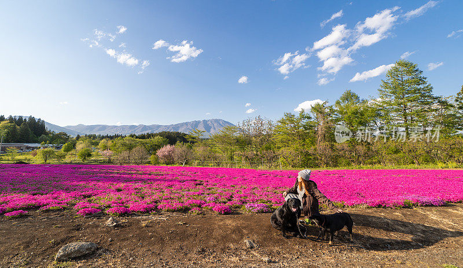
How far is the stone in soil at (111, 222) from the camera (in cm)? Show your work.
Endpoints: (105, 222), (118, 222)
Real size ≈ 37.5 cm
Size in the image = 118 - 105 = 13 px
Focal length ≈ 180 px
Distance = focal length * real size / size in the image = 180 * 37.5 / 13 = 519.2 cm
